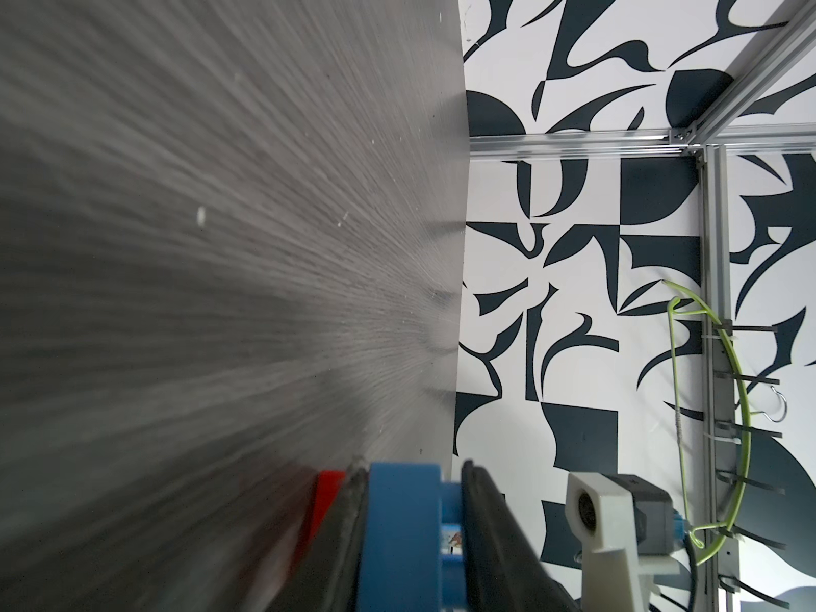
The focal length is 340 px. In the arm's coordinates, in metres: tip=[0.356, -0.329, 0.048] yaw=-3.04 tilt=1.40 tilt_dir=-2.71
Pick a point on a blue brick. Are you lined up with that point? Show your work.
Blue brick: pixel (399, 534)
Where the gripper would land, going straight down: (307, 474)
Gap right in the picture ≈ -0.017 m (measured parallel to the ground, though from here the point appears right of the landing spot)
Gap up in the picture ≈ 0.001 m
Picture right, in the arm's axes = (cos(yaw), sin(yaw)) = (cos(-3.04), sin(-3.04)) = (-0.995, -0.101)
Picture up, in the arm's axes = (-sin(yaw), cos(yaw)) = (0.101, -0.995)
Move = gap right × picture right + gap up × picture up = -0.017 × (-0.995, -0.101) + 0.001 × (0.101, -0.995) = (0.017, 0.001) m
New position = tip + move = (0.356, -0.329) + (0.017, 0.001) = (0.373, -0.328) m
Length of the move = √(0.017² + 0.001²) = 0.017 m
Lined up (within 0.02 m)? 0.017 < 0.02, so yes
